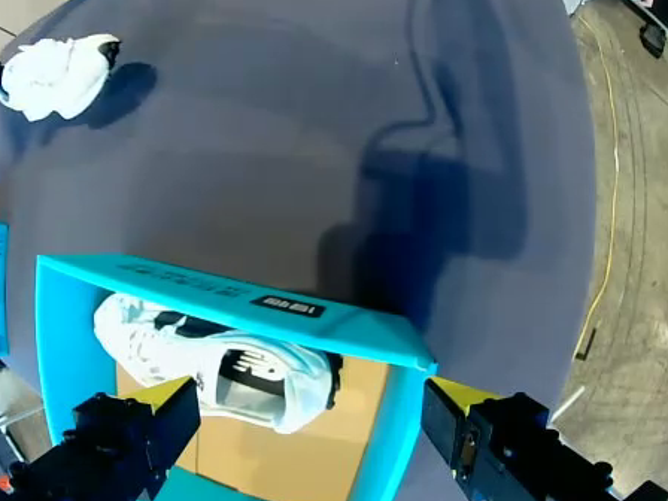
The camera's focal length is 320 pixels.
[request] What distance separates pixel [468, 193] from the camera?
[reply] Approximately 31.3 centimetres.
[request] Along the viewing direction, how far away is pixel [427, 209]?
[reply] That's 31.7 centimetres.
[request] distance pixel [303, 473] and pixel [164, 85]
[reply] That's roughly 54.8 centimetres.
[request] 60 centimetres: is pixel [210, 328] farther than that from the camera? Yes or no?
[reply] No.
